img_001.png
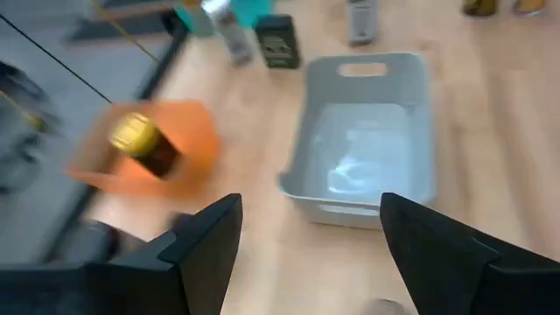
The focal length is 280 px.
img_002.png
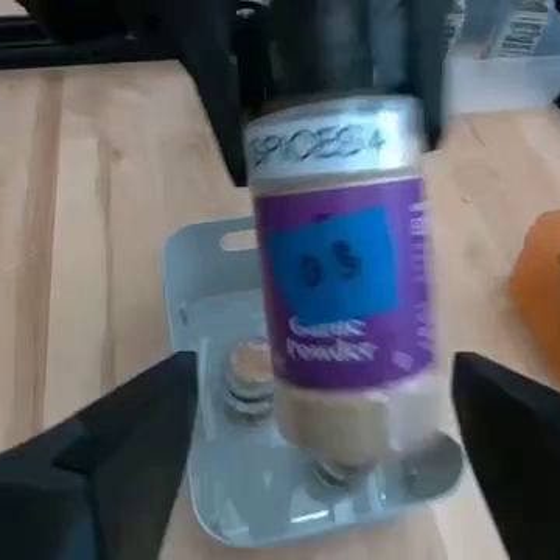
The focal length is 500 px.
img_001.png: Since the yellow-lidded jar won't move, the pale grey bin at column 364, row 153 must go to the left in the image to meet it.
